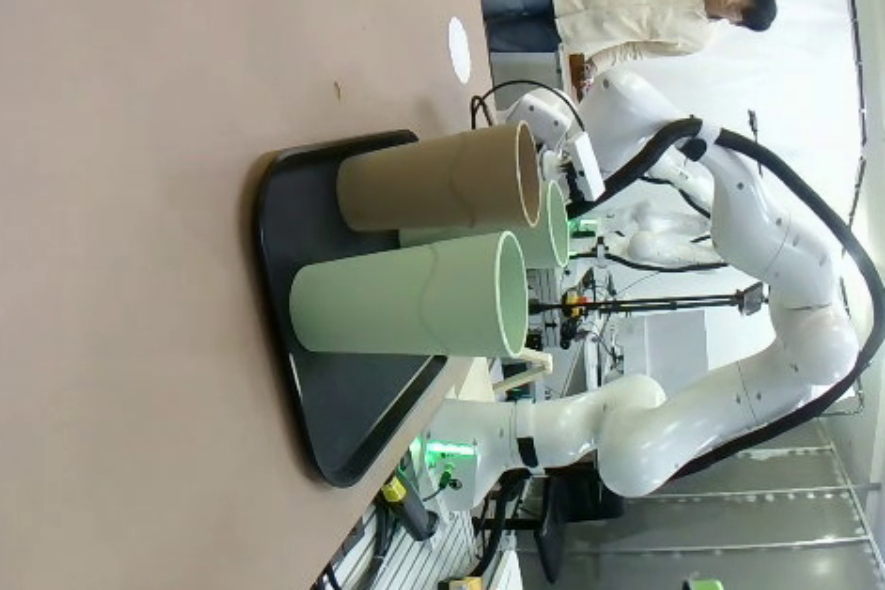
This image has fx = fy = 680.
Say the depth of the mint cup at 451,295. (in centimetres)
41.6 cm.
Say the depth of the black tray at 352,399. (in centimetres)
59.6 cm.
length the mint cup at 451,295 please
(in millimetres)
I make the mint cup at 451,295 about 167 mm.
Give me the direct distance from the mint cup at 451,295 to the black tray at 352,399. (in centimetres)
Around 21.9 cm.
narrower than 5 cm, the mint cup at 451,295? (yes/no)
no
